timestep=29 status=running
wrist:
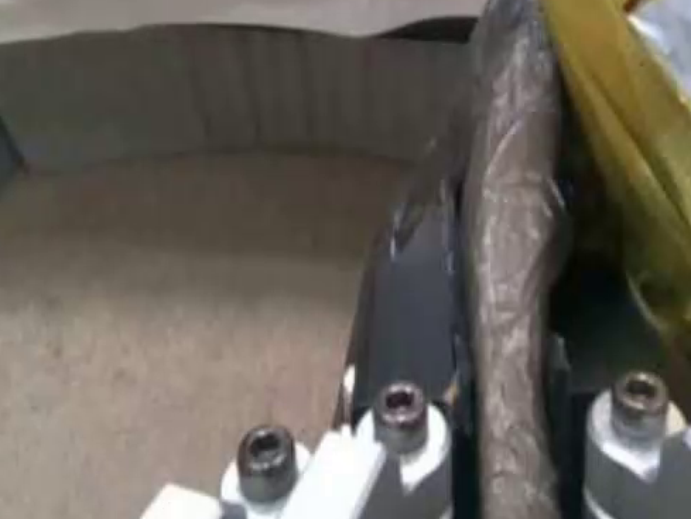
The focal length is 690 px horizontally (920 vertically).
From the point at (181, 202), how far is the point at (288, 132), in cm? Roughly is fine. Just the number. 13
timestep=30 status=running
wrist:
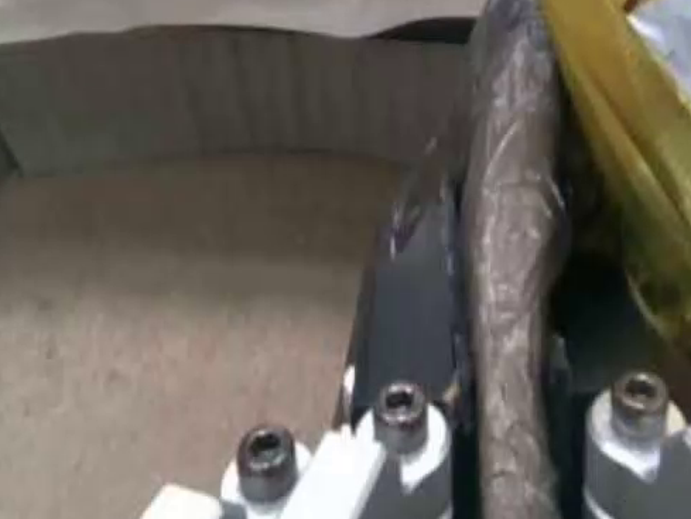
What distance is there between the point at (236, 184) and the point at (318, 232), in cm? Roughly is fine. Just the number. 12
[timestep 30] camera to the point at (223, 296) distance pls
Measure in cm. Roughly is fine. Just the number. 70
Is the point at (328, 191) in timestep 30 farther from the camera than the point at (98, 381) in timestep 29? yes
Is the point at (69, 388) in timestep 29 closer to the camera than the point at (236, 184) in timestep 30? yes
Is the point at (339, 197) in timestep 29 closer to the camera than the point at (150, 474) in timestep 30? no
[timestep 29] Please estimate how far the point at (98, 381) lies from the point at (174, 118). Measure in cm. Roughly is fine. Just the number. 25
